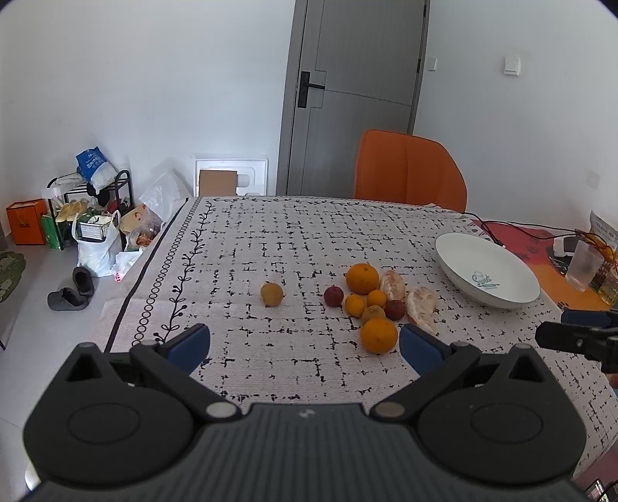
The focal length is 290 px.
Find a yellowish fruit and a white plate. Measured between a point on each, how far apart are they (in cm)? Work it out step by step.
Yellowish fruit: pixel (271, 292), depth ≈ 32.3 cm
White plate: pixel (486, 272), depth ≈ 43.7 cm
Difference across the image ≈ 35.7 cm
Depth difference = 43.7 - 32.3 = 11.4 cm
Straight-line distance = √(difference across the image² + depth difference²) = √(35.7² + 11.4²) = 37.5 cm
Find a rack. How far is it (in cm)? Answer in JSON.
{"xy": [123, 180], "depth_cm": 150.9}
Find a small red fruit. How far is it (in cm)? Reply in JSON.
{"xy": [333, 295], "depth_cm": 33.4}
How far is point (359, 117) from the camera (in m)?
1.654
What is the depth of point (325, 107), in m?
1.590
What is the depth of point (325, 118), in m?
1.628
